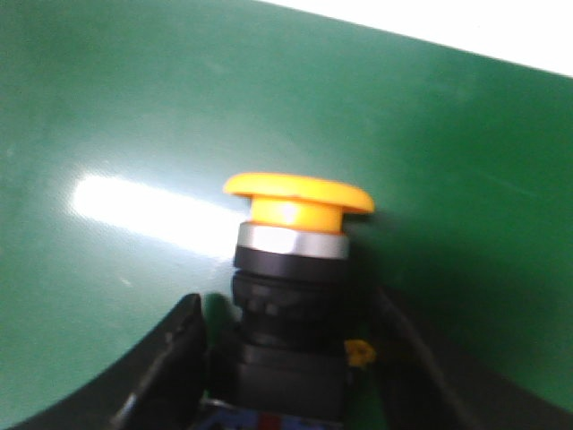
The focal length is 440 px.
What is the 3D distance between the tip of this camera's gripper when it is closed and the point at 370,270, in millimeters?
25

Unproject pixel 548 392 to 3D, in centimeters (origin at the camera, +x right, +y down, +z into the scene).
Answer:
(6.6, 4.7, 11.2)

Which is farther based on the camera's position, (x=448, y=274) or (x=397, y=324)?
(x=448, y=274)

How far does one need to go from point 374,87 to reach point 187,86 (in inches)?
2.09

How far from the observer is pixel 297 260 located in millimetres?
92

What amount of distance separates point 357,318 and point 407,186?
38 millimetres

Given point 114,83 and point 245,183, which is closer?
point 245,183

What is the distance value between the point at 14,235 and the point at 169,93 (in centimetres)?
5.9

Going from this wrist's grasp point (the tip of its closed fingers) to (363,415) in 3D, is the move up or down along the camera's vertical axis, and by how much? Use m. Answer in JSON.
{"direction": "down", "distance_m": 0.023}

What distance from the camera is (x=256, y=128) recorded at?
12.4cm

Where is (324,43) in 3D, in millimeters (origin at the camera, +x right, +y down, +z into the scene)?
(10, -46, 125)

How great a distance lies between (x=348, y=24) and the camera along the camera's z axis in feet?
0.411

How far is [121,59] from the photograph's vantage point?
0.421 ft

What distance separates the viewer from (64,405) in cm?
6.9

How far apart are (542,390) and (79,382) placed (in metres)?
0.121

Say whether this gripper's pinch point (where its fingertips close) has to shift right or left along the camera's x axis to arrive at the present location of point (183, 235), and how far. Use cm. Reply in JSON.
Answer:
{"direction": "left", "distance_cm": 3.0}

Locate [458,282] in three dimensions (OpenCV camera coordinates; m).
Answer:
(0.045, 0.020, 0.116)

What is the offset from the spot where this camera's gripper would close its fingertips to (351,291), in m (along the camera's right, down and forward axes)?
(0.016, -0.009, 0.000)

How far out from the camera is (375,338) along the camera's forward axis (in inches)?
4.31

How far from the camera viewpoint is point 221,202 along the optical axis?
12.2 cm

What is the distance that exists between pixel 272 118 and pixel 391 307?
6.0 cm

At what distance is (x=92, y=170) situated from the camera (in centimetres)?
12.5

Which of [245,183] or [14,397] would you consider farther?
[14,397]

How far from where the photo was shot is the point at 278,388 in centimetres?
8.9
